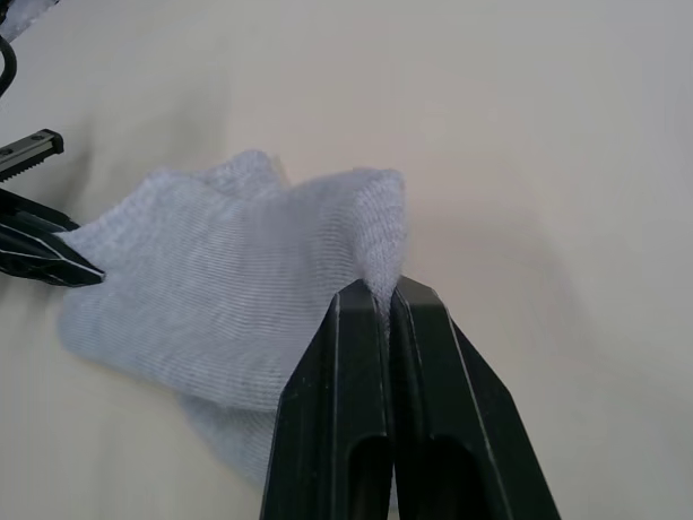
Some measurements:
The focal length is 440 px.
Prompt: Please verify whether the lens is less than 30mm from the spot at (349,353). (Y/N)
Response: N

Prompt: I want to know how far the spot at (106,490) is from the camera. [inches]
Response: 6.2in

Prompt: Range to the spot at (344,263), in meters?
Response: 0.111m

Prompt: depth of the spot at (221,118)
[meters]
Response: 0.268m

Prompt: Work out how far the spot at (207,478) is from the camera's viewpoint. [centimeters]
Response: 13.9cm

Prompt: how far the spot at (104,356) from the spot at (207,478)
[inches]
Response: 2.9in

